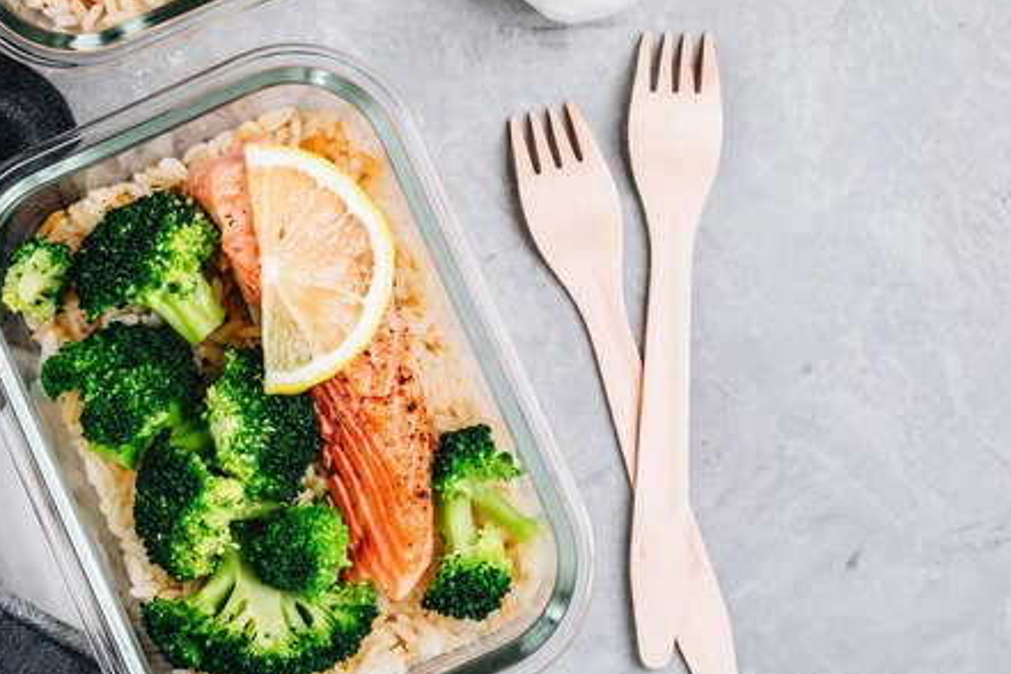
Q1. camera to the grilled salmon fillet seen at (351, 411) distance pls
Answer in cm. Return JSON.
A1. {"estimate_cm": 50.5}

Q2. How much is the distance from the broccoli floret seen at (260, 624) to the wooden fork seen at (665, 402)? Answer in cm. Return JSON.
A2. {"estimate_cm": 11.9}

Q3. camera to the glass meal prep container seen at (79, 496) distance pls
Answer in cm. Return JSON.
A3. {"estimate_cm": 52.0}

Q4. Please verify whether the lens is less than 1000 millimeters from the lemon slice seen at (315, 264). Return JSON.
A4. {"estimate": true}

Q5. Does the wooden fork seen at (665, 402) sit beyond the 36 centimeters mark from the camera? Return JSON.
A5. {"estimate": true}

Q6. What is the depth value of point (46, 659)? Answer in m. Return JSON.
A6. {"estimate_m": 0.529}

